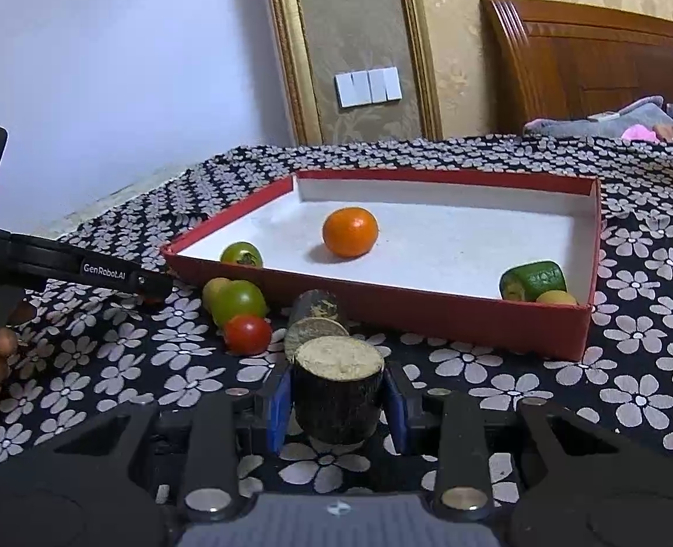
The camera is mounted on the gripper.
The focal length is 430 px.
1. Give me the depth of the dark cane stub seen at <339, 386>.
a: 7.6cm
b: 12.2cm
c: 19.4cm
b
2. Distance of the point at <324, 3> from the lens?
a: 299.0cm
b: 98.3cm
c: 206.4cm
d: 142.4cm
b
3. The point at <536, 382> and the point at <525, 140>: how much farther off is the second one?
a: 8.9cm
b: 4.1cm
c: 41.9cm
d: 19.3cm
c
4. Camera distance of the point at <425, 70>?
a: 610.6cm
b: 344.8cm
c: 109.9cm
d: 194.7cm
c
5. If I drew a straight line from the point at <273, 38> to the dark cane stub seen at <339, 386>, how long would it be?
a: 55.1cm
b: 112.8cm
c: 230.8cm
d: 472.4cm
b
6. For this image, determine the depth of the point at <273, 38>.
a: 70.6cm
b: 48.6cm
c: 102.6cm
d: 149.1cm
c
